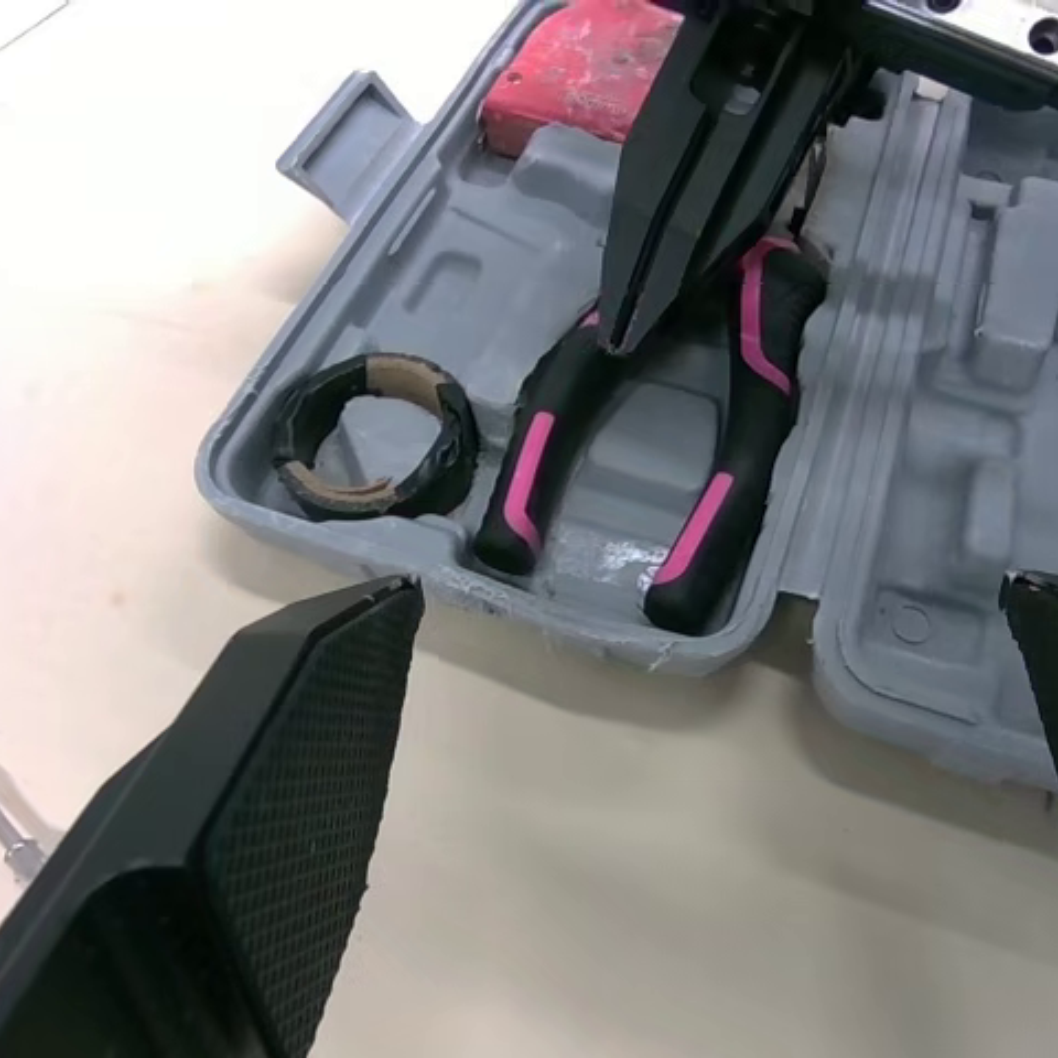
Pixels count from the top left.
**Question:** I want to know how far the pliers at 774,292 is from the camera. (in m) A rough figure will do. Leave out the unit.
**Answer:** 0.20

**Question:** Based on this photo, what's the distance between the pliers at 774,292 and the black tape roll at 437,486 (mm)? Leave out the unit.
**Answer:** 86

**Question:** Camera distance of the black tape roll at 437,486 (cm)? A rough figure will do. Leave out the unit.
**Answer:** 18

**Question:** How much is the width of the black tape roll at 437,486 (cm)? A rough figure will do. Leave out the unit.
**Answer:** 4

